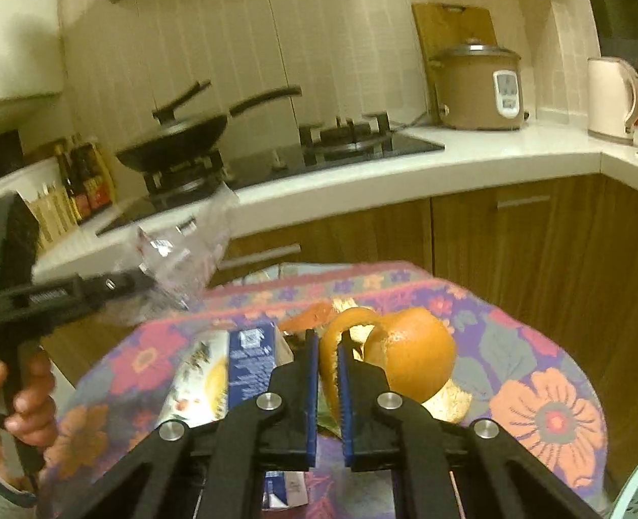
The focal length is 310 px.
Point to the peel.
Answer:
(405, 351)

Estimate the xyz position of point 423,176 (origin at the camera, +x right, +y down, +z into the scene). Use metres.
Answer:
(0.164, -0.132, 0.464)

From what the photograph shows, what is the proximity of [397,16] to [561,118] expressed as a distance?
69.6cm

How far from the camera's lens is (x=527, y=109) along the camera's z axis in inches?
36.90

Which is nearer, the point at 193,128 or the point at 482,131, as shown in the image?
the point at 193,128

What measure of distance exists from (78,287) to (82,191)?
0.900 m

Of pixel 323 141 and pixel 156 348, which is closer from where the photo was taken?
pixel 156 348

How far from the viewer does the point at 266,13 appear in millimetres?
765

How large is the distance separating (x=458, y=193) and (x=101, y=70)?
1.204 metres

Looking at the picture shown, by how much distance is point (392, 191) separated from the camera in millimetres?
471

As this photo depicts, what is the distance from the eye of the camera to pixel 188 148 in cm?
66.6

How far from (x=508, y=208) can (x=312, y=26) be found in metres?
0.812

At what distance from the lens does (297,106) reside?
92.8cm

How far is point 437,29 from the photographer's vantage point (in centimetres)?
79.4

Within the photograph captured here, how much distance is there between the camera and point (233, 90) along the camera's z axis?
88.0 centimetres

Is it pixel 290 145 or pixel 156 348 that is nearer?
pixel 156 348

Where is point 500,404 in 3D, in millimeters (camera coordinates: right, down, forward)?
(148, 118, 204)

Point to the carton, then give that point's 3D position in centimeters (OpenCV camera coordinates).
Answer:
[233,372], at (-6.0, 7.9, 20.4)

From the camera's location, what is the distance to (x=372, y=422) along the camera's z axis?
0.074 metres
